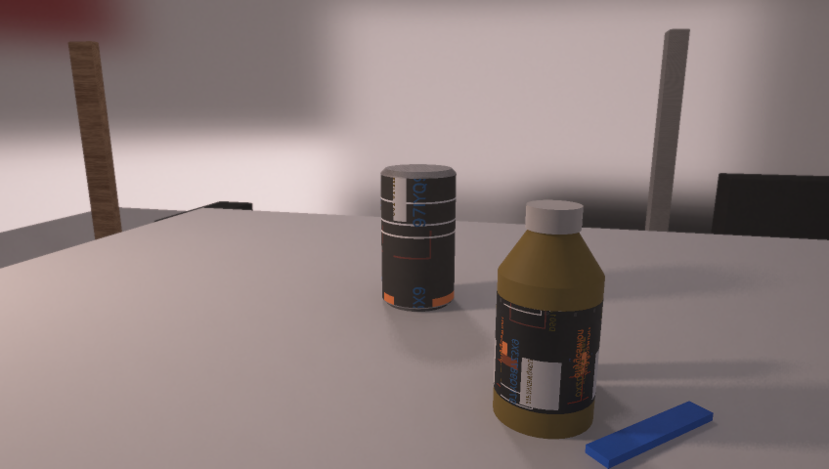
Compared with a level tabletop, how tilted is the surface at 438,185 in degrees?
90
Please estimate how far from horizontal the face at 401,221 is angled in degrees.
90
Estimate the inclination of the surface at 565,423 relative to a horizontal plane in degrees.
90
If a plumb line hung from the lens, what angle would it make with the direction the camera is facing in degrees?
77
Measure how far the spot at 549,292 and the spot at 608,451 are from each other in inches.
3
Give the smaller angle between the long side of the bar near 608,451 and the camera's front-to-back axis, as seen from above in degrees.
60
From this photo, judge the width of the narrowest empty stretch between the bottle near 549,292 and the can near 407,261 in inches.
5
